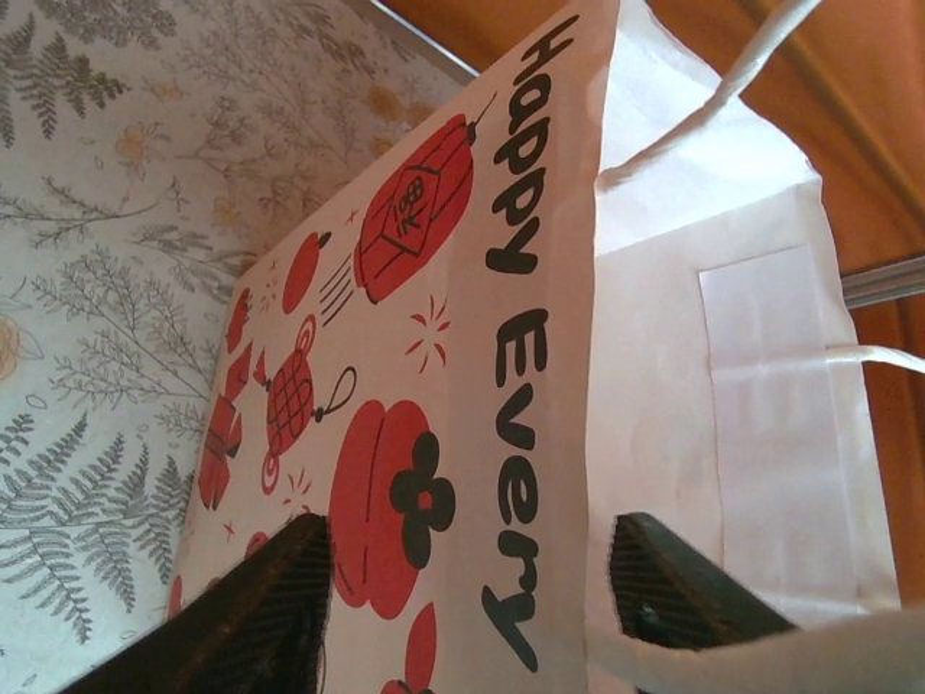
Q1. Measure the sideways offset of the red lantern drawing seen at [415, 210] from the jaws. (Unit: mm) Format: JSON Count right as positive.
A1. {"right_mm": -16}

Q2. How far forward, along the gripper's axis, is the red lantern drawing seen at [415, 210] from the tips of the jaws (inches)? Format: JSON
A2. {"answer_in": 4}

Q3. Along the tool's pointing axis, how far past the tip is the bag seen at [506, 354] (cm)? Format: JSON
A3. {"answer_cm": 3}

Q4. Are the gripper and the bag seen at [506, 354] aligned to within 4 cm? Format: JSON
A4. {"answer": true}

